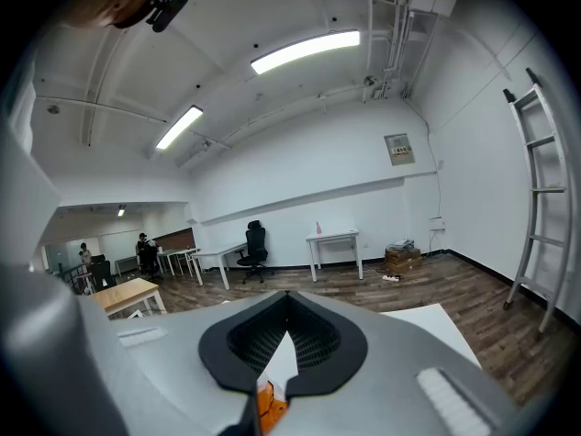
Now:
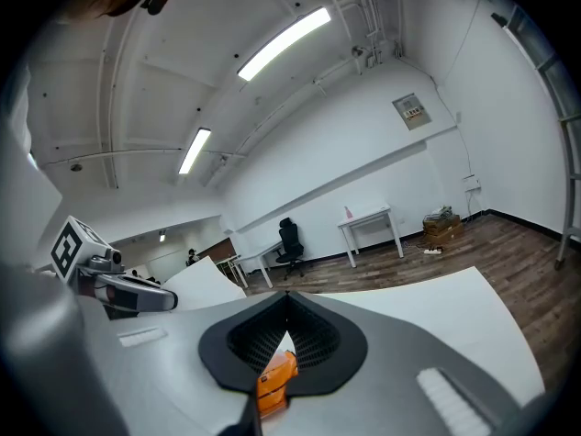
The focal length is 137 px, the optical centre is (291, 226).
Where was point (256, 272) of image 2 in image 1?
[213, 270]
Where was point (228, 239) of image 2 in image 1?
[189, 229]
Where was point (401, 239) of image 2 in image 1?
[363, 261]
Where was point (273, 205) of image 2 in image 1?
[245, 204]
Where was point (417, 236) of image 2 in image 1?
[377, 261]
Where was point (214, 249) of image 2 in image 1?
[172, 236]
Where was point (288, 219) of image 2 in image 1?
[258, 222]
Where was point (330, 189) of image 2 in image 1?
[306, 202]
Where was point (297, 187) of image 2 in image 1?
[274, 193]
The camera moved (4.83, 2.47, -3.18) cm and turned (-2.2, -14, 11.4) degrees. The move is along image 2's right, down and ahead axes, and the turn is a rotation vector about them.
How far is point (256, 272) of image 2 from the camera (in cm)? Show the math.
Same point in image 1: (213, 270)
Lens distortion: too large to triangulate
Depth ≈ 375.6 cm
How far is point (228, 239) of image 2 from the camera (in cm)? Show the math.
Same point in image 1: (189, 229)
Lens distortion: too large to triangulate
Depth ≈ 394.5 cm
